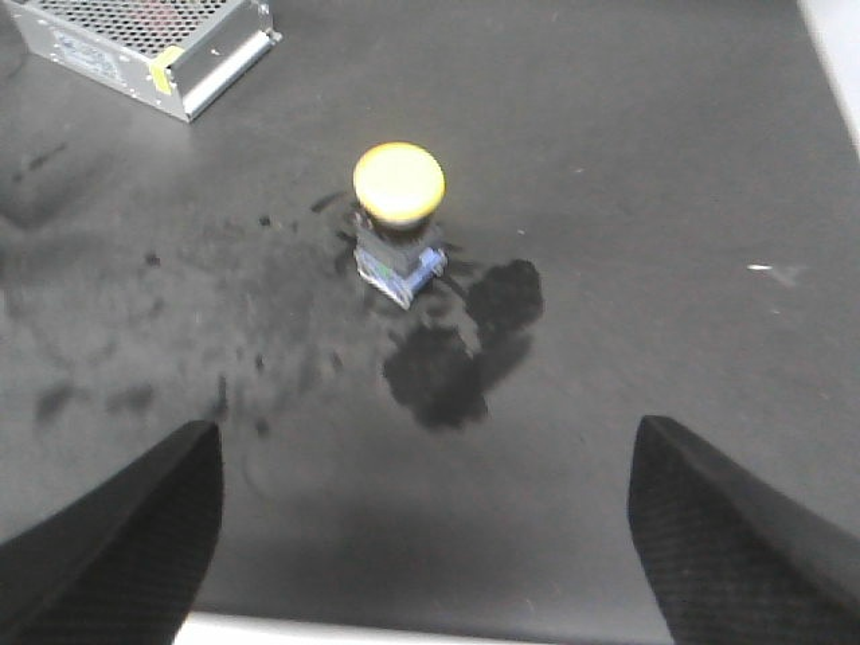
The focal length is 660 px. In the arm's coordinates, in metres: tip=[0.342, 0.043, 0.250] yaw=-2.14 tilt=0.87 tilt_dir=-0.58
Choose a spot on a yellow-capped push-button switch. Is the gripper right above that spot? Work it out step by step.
Yellow-capped push-button switch: pixel (398, 180)
Where the gripper would land: (410, 582)
Gap right in the image ≈ -0.010 m
Gap up in the image ≈ 0.154 m
Image right, in the arm's axes = (cos(yaw), sin(yaw)) = (cos(-2.14), sin(-2.14)) = (-0.539, -0.842)
Image up, in the arm's axes = (-sin(yaw), cos(yaw)) = (0.842, -0.539)
Move = gap right × image right + gap up × image up = -0.010 × (-0.539, -0.842) + 0.154 × (0.842, -0.539) = (0.135, -0.075) m
Target = tip + move = (0.342, 0.043) + (0.135, -0.075) = (0.477, -0.032) m
Length of the move = √(0.135² + (-0.075)²) = 0.154 m
Lined up (within 0.02 m)? 0.154 ≥ 0.02, so no
